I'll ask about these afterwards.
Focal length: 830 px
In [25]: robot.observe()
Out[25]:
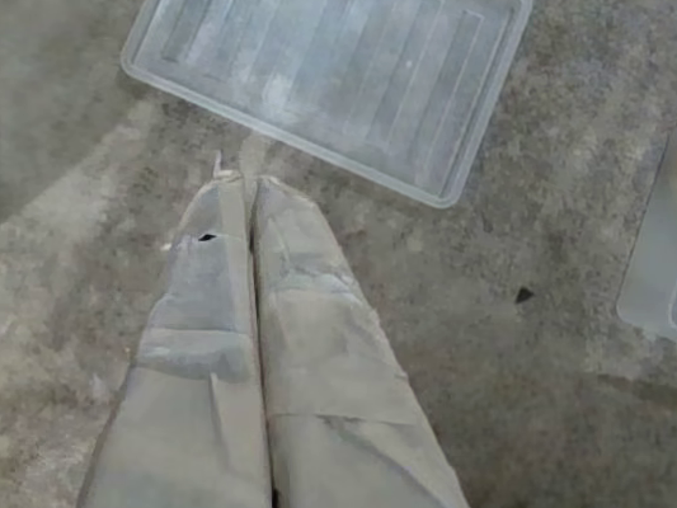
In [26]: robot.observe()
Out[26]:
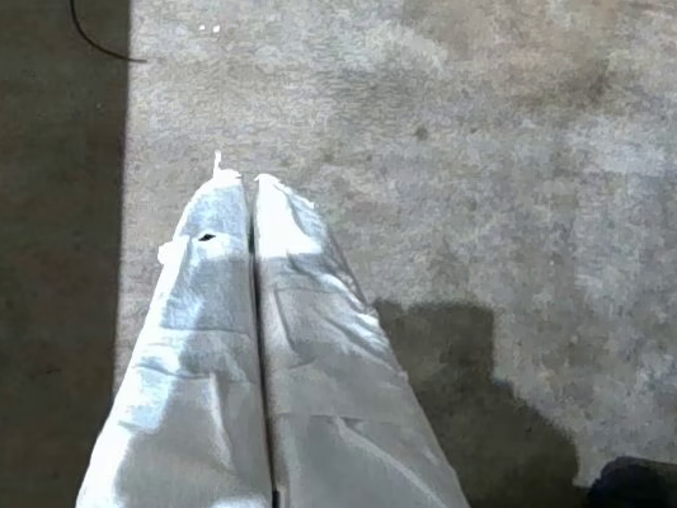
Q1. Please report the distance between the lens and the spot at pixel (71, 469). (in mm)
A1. 537

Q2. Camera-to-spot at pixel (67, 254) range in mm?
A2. 530

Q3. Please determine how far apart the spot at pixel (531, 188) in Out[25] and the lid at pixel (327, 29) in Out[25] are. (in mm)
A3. 197

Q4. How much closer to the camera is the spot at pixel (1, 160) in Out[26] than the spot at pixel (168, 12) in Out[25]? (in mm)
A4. 93

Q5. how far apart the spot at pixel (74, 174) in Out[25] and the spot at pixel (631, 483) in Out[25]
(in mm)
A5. 474

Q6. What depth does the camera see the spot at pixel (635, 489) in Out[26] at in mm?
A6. 588

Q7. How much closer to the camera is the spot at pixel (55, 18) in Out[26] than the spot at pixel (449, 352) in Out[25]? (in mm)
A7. 121

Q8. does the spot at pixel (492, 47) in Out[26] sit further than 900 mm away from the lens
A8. No

